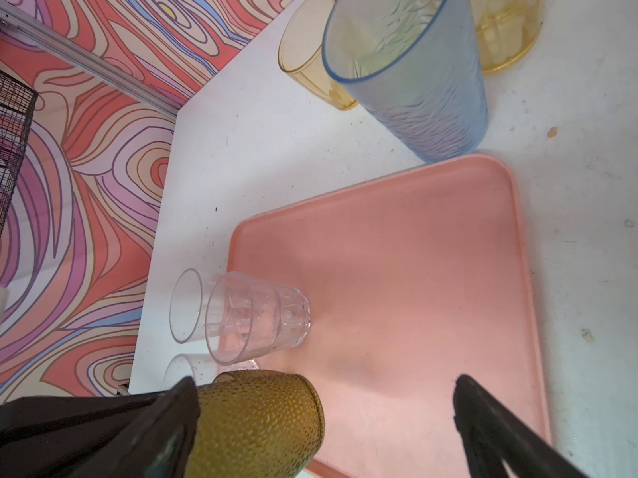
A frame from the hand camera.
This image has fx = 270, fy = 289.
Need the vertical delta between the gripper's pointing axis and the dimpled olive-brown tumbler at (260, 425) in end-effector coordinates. Move 3.0 inches down.
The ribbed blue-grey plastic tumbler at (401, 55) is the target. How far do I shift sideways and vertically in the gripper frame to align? Move 1.5 inches right and 4.1 inches up.
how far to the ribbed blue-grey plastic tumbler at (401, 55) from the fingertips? 5.7 inches, roughly.
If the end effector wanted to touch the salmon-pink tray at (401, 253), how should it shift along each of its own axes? You'd move 2.9 inches right, 1.6 inches down and 6.5 inches forward.
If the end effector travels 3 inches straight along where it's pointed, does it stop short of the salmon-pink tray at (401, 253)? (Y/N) Y
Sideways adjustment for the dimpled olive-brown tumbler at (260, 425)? 1.5 inches left, roughly.
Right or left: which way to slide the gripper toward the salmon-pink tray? That's right.
